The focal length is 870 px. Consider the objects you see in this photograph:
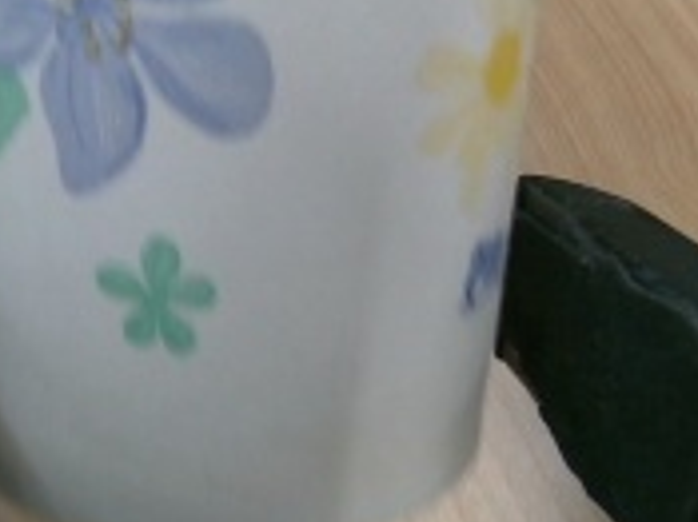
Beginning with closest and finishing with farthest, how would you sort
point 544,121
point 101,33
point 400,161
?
point 101,33
point 400,161
point 544,121

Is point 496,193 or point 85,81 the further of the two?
point 496,193

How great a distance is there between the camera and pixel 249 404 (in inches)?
3.43

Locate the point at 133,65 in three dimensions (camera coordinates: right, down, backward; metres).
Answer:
(-0.016, -0.014, -0.061)

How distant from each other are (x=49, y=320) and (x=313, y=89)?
40 mm

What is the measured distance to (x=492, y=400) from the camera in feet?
0.751

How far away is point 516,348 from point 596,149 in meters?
0.185

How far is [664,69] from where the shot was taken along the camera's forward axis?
0.961 ft

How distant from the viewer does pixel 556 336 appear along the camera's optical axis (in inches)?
3.70

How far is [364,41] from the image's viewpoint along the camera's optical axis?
64 mm

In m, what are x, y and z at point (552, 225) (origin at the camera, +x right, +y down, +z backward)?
(0.020, -0.004, -0.095)

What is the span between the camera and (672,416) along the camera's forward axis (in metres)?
0.080

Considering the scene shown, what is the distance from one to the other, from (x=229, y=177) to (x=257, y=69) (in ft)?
0.042

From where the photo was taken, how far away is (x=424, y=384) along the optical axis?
9.5cm

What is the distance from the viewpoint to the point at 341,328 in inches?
3.43

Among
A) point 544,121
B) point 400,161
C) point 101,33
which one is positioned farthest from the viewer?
point 544,121

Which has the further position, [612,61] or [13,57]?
[612,61]

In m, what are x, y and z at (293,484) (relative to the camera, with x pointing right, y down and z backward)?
(-0.006, 0.023, -0.091)

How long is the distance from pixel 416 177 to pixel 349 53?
23mm

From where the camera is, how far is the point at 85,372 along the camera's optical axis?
0.282ft

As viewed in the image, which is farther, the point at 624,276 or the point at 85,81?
the point at 624,276

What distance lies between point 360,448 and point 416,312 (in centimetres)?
1.5
